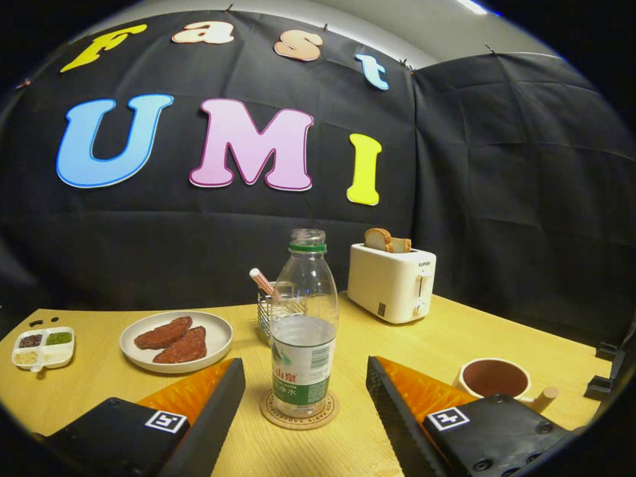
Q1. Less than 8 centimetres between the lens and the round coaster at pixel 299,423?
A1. No

